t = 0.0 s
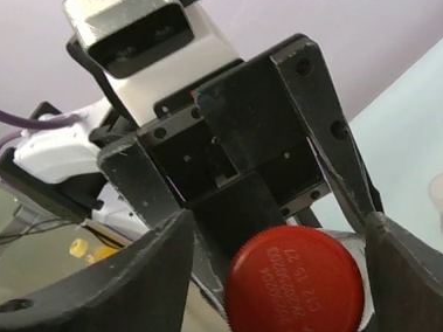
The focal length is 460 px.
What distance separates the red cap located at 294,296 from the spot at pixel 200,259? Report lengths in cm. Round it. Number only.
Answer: 9
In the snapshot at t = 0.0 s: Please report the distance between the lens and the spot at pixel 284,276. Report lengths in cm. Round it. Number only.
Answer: 12
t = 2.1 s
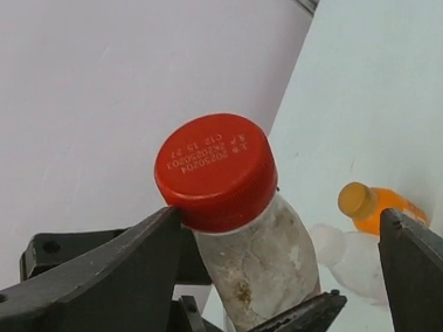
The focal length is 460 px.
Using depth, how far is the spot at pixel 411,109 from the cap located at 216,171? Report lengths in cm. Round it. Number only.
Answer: 56
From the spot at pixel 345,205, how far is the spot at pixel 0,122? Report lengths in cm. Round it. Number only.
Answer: 52
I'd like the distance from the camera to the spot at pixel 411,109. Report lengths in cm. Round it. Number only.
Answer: 63
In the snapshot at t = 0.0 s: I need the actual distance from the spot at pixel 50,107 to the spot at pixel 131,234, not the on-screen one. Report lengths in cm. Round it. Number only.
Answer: 43
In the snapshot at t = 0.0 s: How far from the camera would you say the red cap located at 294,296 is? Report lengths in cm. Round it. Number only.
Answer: 12
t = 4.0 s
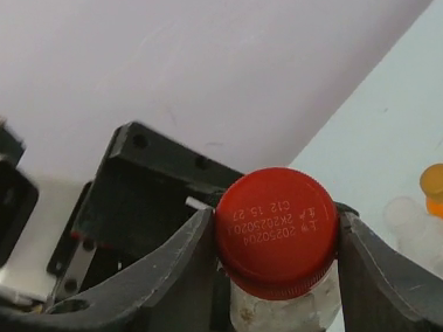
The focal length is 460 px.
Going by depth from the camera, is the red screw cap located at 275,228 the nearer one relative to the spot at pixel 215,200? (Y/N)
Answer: Y
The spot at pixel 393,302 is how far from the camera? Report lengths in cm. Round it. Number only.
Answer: 7
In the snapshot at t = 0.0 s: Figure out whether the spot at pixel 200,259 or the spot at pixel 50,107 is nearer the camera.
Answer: spot at pixel 200,259
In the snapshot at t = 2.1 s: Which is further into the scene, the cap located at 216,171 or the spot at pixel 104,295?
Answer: cap located at 216,171
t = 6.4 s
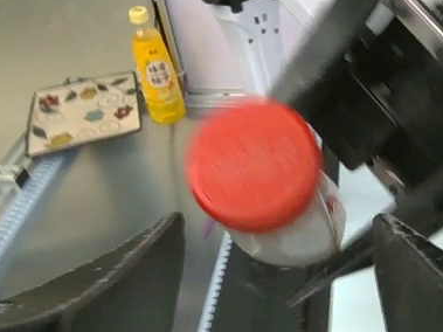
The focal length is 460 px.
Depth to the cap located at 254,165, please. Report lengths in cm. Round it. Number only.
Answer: 13
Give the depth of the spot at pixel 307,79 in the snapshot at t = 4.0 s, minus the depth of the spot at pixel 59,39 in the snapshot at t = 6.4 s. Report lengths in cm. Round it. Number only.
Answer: -14
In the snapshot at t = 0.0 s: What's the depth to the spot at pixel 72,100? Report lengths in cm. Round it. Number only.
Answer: 78
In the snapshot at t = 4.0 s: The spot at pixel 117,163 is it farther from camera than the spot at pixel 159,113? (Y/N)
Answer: N
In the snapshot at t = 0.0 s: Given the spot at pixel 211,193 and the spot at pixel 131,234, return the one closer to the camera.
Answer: spot at pixel 211,193
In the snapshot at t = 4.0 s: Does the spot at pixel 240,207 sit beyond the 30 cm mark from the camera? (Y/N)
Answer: N
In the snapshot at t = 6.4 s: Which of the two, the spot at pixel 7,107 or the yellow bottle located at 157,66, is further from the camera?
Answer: spot at pixel 7,107
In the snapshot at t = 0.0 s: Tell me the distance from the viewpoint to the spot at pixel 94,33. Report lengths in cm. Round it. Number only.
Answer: 19
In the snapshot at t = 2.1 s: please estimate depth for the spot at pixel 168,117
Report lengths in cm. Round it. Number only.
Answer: 85
